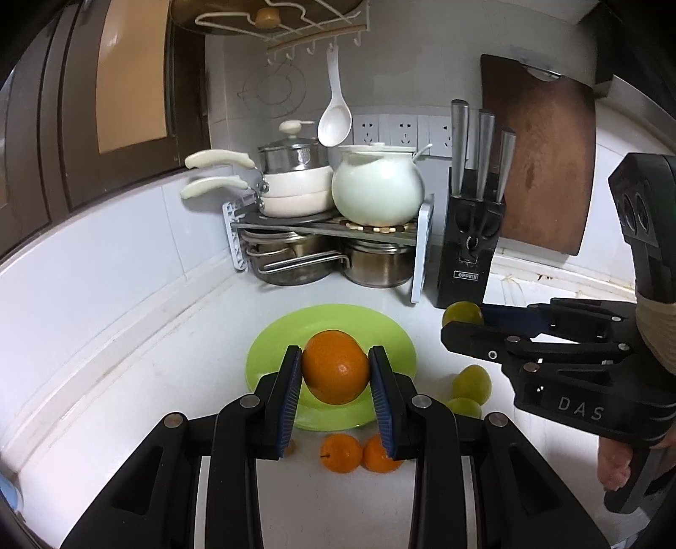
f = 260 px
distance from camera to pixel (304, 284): 523mm
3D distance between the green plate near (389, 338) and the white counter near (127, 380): 418mm
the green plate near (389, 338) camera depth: 355mm
